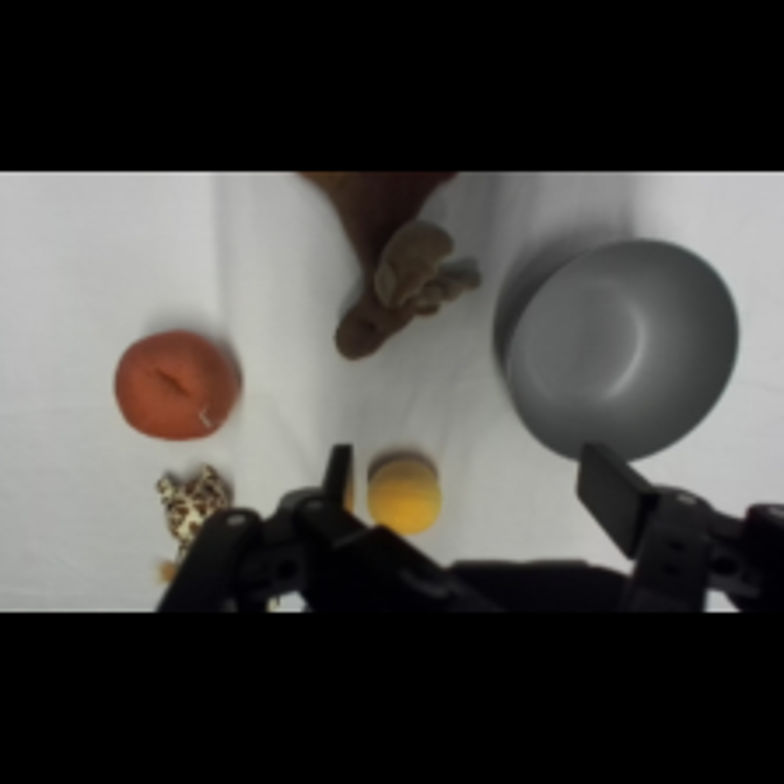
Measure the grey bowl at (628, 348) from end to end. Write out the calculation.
Real span ≈ 17.0 cm
Endpoints: (550, 279), (696, 425)
Span in the image = sqrt((696 - 550)^2 + (425 - 279)^2) = 206 px
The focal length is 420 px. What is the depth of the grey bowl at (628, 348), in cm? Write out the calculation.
Distance = focal length * real span / span in the image = 420 * 17.0 / 206 = 34.7 cm
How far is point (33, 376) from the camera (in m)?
0.387
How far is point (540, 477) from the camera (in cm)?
42.5
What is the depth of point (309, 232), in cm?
35.3
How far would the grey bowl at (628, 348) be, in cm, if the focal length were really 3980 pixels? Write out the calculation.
Distance = focal length * real span / span in the image = 3980 * 17.0 / 206 = 328.4 cm
